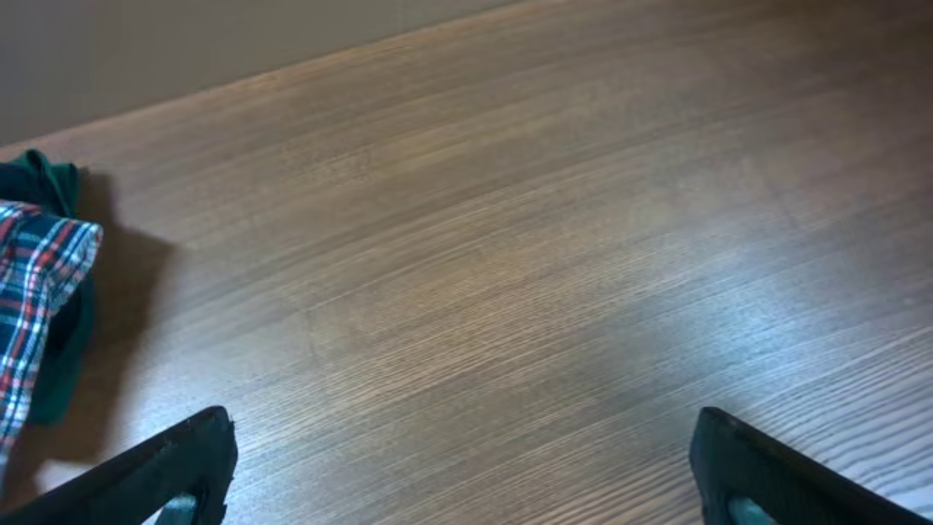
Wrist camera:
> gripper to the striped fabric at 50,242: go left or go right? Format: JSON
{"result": "left"}
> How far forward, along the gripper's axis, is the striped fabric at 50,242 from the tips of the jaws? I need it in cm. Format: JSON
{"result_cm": 25.3}
